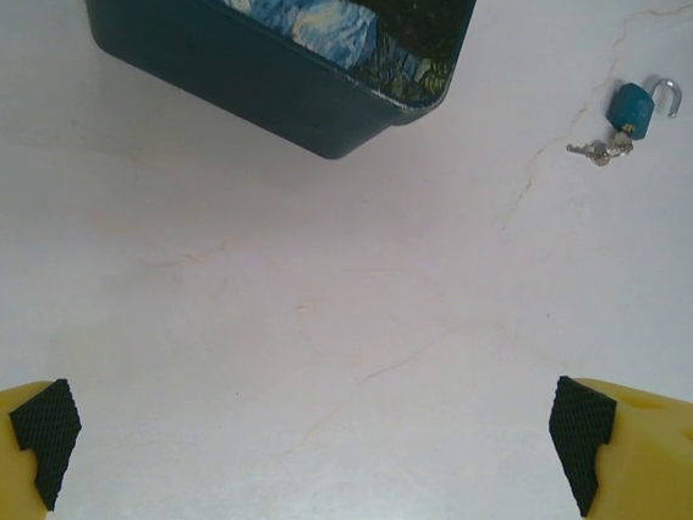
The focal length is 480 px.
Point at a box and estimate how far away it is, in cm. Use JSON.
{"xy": [278, 18], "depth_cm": 14.3}
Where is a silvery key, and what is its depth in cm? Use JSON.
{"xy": [595, 152], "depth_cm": 27.7}
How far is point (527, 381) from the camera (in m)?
0.24
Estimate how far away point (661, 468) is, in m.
0.07
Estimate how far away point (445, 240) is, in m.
0.24
